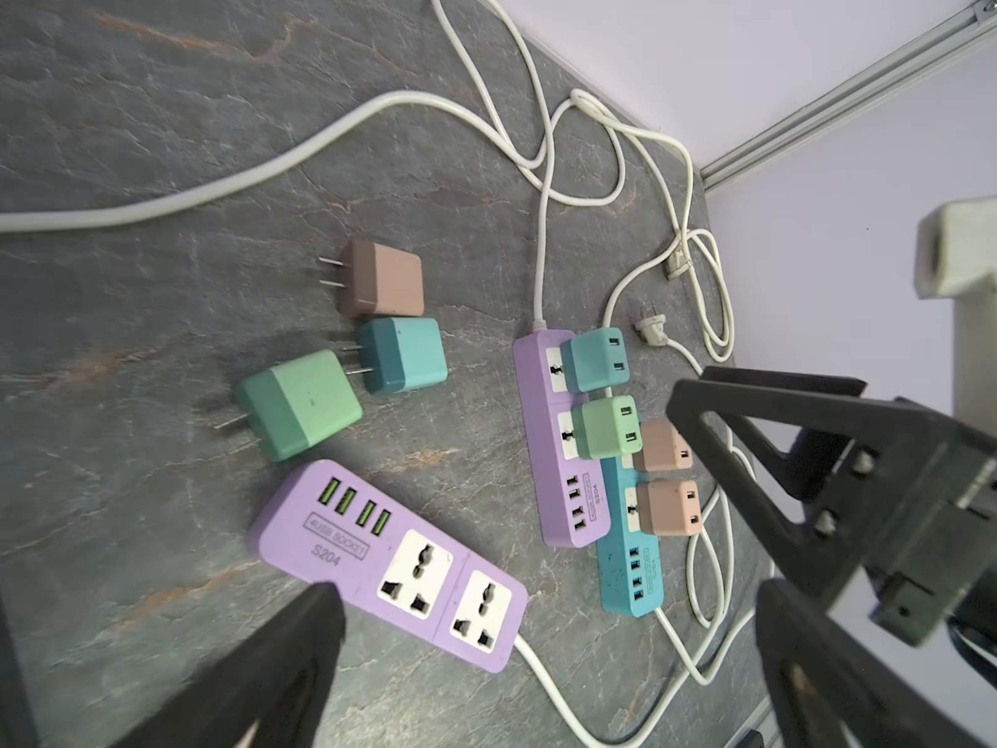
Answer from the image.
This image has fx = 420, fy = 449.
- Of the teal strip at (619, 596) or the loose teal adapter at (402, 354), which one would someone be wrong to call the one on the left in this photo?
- The teal strip
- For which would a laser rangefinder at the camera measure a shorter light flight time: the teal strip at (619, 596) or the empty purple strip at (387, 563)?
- The empty purple strip
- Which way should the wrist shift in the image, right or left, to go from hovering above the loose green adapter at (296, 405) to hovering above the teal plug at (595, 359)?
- Right
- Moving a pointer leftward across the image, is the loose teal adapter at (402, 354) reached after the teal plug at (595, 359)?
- Yes
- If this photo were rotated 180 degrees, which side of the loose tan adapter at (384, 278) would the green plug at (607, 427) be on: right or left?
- Left
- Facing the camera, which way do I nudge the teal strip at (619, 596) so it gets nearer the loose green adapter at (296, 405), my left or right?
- Right
